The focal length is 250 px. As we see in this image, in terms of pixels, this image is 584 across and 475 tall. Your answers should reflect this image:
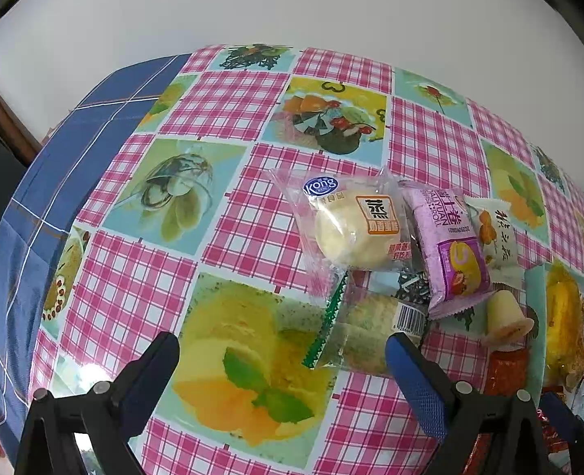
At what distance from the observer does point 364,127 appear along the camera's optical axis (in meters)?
0.233

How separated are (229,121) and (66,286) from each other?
0.240 meters

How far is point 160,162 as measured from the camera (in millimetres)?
225

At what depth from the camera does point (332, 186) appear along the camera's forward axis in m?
0.140

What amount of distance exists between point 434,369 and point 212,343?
138mm

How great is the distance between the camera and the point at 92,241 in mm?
188

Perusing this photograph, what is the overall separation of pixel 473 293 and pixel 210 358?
192 mm

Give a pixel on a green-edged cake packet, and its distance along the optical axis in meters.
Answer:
[363,330], 0.139 meters

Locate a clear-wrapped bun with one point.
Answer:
(357,224)

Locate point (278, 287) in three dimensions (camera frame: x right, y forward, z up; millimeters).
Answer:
(-9, 171, -34)

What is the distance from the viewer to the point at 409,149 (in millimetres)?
223

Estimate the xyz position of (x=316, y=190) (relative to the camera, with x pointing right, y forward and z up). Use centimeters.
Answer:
(1.4, 14.0, 2.7)

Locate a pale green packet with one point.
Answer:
(496,232)

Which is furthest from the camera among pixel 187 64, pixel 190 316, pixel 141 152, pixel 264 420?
pixel 187 64

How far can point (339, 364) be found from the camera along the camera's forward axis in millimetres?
131

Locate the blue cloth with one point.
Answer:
(38,212)

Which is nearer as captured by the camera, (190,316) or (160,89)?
(190,316)

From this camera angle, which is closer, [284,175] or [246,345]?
[246,345]

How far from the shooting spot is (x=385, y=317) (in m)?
0.142

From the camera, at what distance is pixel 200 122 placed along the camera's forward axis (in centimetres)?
24.3

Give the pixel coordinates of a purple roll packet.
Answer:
[451,248]

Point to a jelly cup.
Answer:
[506,318]

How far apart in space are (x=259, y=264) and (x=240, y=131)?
0.141 metres
